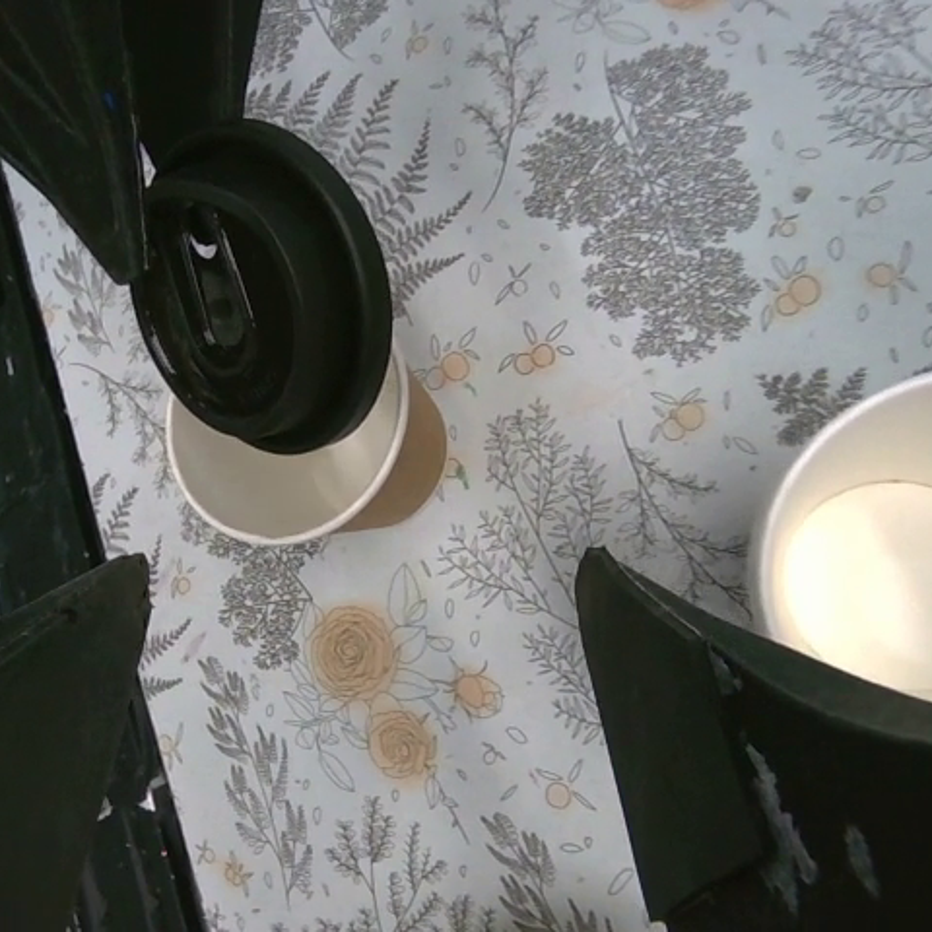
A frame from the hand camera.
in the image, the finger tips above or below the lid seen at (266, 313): Below.
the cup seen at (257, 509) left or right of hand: Left.
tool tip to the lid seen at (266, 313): 7.4 cm.
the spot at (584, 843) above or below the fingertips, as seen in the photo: Below.
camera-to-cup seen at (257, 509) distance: 26.2 cm.
